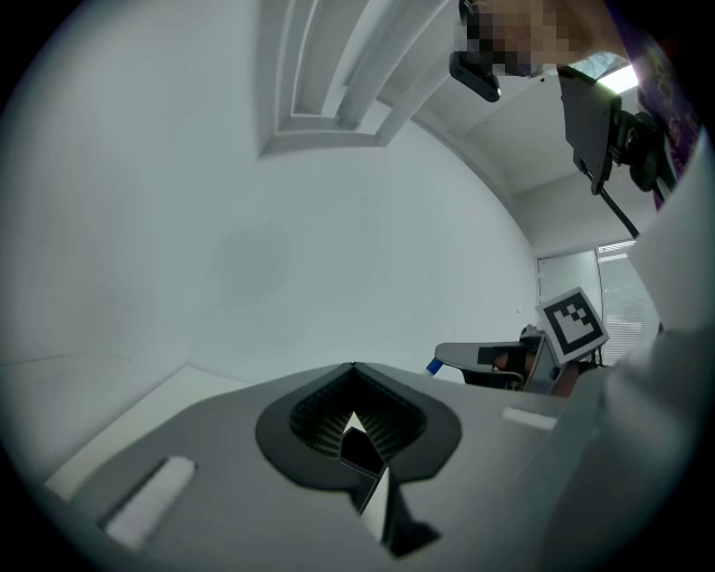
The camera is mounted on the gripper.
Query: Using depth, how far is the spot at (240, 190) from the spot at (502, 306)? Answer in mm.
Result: Approximately 1816 mm.
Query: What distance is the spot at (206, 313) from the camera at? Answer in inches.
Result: Approximately 17.3 in.
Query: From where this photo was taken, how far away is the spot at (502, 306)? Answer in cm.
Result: Approximately 113.0 cm.
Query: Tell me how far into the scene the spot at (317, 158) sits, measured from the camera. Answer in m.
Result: Approximately 0.631 m.
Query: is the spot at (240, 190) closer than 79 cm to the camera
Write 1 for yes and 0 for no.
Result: 1
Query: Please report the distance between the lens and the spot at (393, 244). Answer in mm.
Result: Approximately 736 mm.
